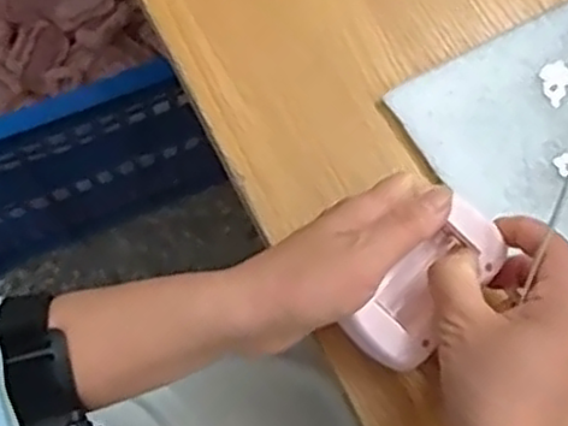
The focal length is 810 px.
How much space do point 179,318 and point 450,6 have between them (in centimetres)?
25.7

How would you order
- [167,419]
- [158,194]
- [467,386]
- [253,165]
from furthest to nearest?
[158,194]
[167,419]
[253,165]
[467,386]

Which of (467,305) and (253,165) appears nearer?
(467,305)

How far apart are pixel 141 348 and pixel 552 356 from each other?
0.17 m

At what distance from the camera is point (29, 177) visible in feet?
3.02

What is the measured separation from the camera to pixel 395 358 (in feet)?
1.25

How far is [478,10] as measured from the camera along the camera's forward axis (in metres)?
0.48

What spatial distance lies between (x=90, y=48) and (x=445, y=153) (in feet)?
2.53

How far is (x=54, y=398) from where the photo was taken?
34.9 cm

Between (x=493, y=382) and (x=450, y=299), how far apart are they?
0.137 ft

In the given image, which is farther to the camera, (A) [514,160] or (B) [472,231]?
(A) [514,160]

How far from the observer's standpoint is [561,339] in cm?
34.0

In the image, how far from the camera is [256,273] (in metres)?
0.36

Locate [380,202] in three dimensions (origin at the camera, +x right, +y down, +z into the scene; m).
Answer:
(0.046, -0.005, 0.390)

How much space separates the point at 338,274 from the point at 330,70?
0.16m

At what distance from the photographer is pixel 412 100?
0.46 meters

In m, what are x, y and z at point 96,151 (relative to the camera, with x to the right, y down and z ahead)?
(-0.218, -0.072, 0.940)

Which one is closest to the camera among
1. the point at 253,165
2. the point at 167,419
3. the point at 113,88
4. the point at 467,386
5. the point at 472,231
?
the point at 467,386

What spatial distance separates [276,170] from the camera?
448mm

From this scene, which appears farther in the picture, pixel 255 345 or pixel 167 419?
pixel 167 419

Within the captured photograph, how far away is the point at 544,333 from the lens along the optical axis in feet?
1.12

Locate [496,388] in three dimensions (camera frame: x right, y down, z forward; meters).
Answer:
(0.088, 0.073, 0.339)

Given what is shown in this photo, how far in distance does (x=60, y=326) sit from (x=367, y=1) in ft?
0.88
